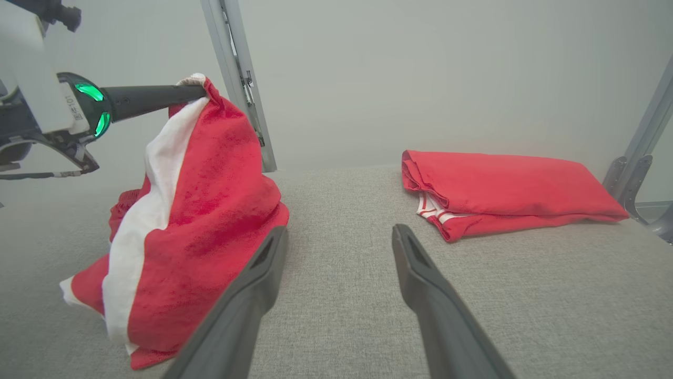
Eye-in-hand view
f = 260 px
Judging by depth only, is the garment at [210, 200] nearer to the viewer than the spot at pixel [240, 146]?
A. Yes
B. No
A
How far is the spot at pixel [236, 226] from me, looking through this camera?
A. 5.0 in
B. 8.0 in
B
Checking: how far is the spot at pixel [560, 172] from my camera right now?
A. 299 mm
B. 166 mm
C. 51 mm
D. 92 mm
A
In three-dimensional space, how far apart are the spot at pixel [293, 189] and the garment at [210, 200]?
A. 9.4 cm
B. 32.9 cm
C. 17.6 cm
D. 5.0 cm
C
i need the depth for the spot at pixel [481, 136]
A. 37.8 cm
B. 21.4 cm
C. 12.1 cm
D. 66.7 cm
D
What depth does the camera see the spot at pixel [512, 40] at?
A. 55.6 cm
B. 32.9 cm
A
